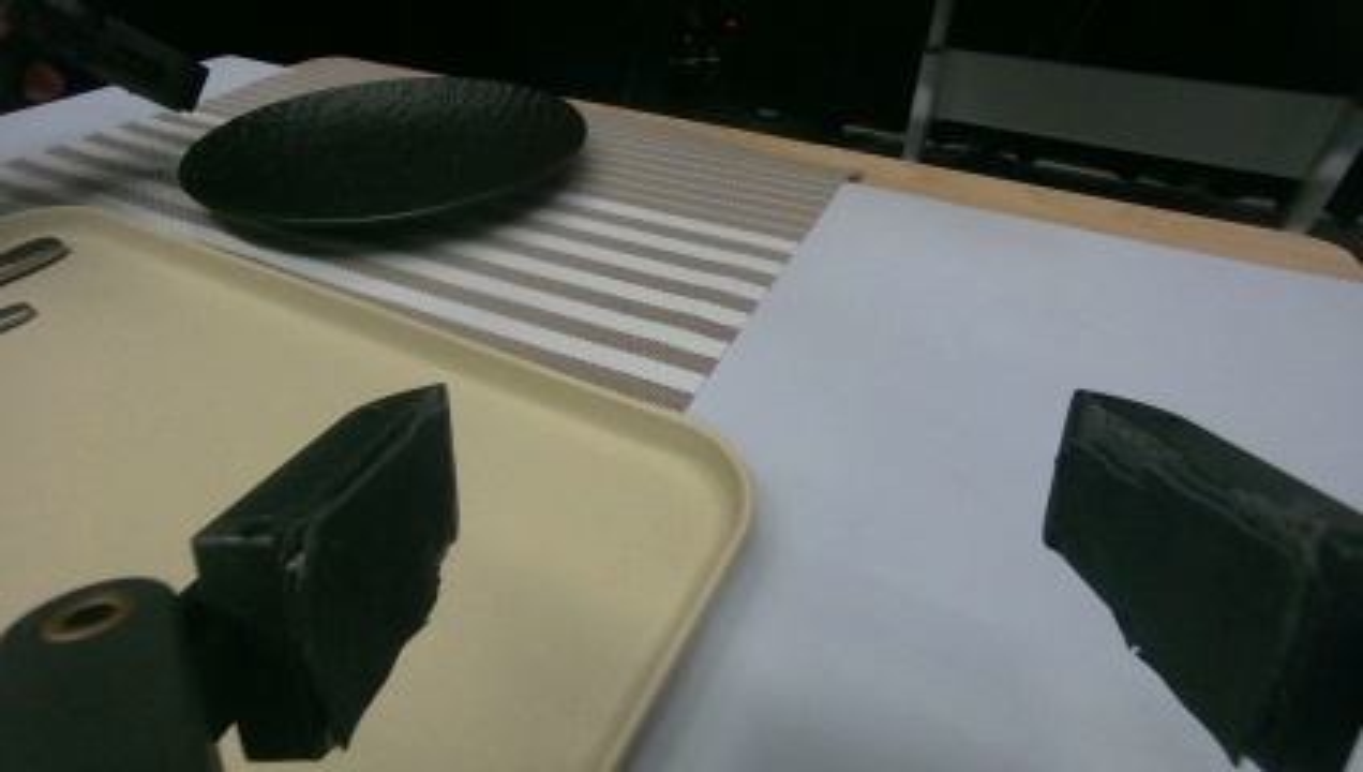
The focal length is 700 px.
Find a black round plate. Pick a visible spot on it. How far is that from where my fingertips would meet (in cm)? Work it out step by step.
Where the fingertips would meet: pixel (735, 438), depth ≈ 11.2 cm
Black round plate: pixel (384, 152), depth ≈ 39.9 cm
Forward = object depth − fingertip depth = 39.9 − 11.2 = 28.7 cm
Right of the fingertips ≈ -17.8 cm
Down from the fingertips ≈ -14.3 cm
Distance = √(forward² + right² + down²) = √(28.7² + (-17.8)² + (-14.3)²) = 36.7 cm
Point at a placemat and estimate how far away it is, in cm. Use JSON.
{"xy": [609, 275], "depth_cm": 31.4}
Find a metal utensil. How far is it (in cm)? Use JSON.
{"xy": [40, 249], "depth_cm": 31.3}
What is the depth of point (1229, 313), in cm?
29.5
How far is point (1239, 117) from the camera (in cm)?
133.9
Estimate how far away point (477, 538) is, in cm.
19.9
